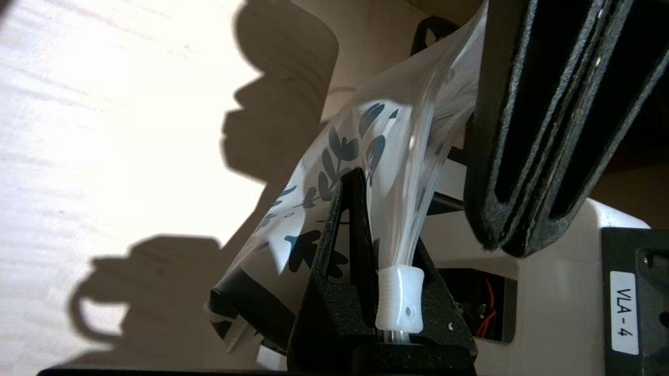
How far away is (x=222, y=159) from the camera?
0.784ft

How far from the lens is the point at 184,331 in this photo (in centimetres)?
20.9

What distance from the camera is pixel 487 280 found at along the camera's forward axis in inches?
16.37

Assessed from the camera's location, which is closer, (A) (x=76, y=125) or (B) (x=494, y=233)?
(B) (x=494, y=233)

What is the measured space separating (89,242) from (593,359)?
0.286 metres

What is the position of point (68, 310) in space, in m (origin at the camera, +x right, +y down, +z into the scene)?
(-0.146, 0.065, 0.185)

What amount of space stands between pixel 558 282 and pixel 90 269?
0.914 feet

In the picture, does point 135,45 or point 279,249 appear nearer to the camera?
point 279,249

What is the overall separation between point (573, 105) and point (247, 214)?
20.9cm

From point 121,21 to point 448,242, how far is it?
0.306 metres

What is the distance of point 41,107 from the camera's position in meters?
0.196

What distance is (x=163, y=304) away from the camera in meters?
0.206

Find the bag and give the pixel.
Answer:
[323, 173]

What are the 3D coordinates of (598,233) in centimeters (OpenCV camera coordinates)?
(15.4, 2.3, 19.5)

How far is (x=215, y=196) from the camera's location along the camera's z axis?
0.232 m

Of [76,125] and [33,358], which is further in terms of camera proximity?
[76,125]

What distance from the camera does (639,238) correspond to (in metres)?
0.183

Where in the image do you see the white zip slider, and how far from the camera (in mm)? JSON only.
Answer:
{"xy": [400, 297], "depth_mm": 66}

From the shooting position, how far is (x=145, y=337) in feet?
0.653
